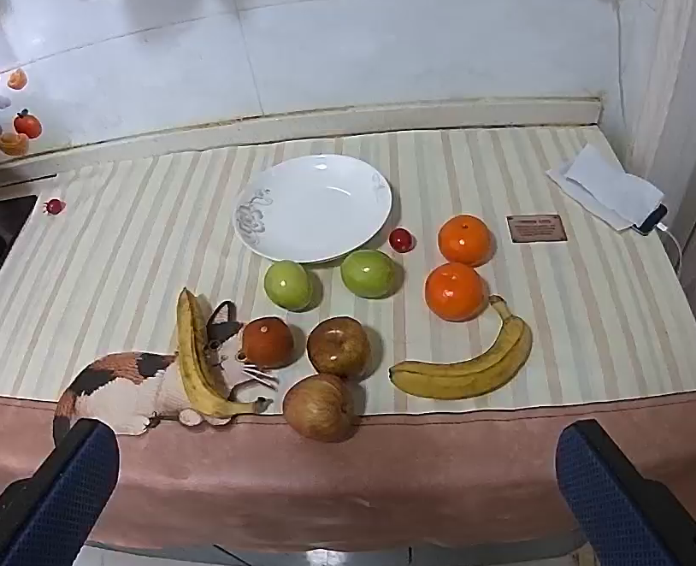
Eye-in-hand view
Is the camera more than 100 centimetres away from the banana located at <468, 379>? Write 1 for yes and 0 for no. 0
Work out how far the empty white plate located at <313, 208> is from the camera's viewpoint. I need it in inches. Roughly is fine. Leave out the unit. 29
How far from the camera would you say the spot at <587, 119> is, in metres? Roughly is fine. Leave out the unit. 0.79
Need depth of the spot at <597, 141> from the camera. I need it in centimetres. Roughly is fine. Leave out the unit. 77
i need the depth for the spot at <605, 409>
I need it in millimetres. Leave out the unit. 496
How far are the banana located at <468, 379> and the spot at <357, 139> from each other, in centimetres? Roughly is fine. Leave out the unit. 46
